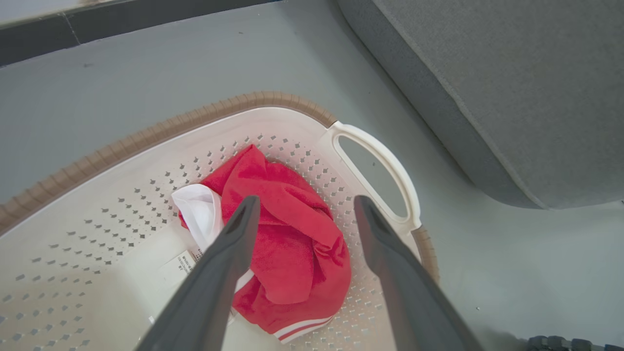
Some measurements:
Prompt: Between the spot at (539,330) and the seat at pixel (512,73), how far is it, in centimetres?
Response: Estimated: 46.6 centimetres.

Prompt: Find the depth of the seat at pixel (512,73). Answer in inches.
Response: The seat at pixel (512,73) sits about 11.0 inches away.

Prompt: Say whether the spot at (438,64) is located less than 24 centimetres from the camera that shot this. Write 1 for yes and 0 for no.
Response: 0

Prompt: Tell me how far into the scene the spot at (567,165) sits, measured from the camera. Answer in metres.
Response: The spot at (567,165) sits about 0.283 metres away.

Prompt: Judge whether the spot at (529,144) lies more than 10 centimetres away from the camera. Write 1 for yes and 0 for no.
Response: 1

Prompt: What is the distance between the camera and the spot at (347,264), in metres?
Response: 0.219 metres or so.

